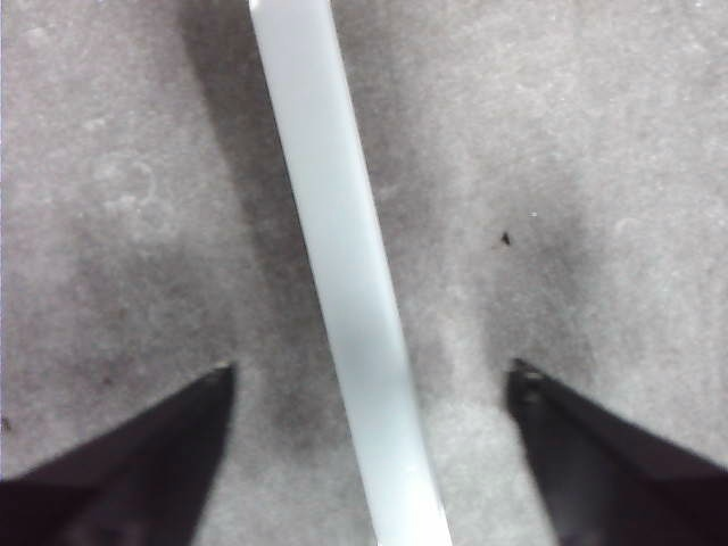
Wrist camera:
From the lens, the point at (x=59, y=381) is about 14 cm away.
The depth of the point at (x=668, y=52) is 16 cm.
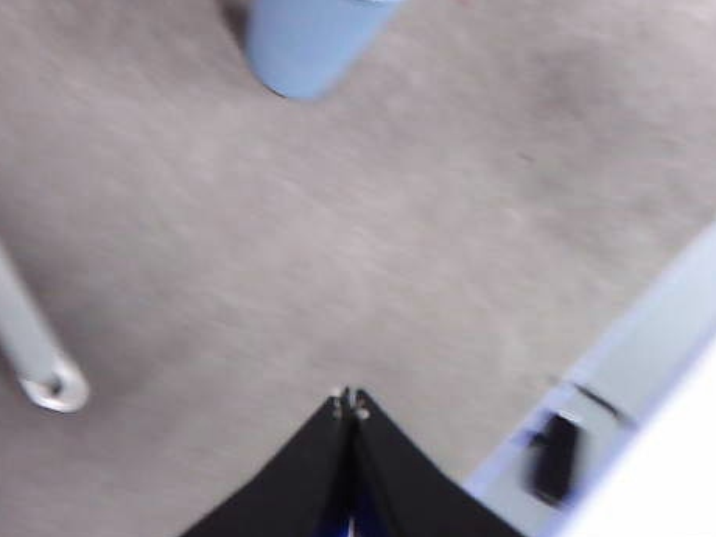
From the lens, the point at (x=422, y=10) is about 53 cm away.
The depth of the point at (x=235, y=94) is 43 cm.
